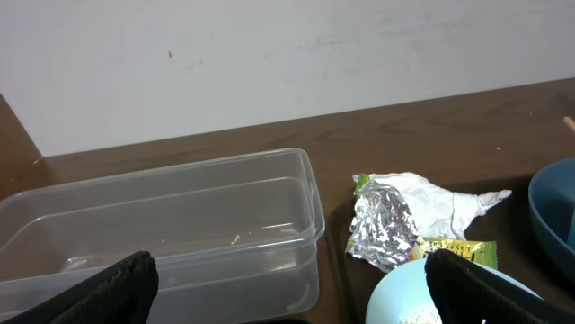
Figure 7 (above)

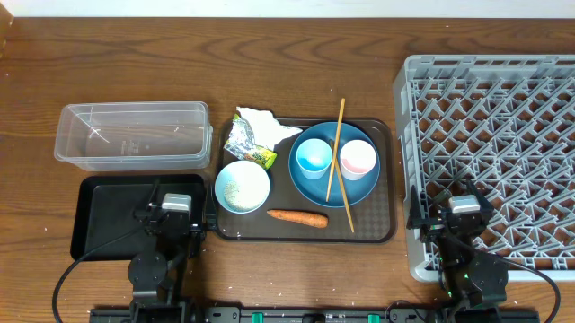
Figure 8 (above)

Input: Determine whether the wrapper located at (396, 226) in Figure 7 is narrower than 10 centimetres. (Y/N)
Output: Y
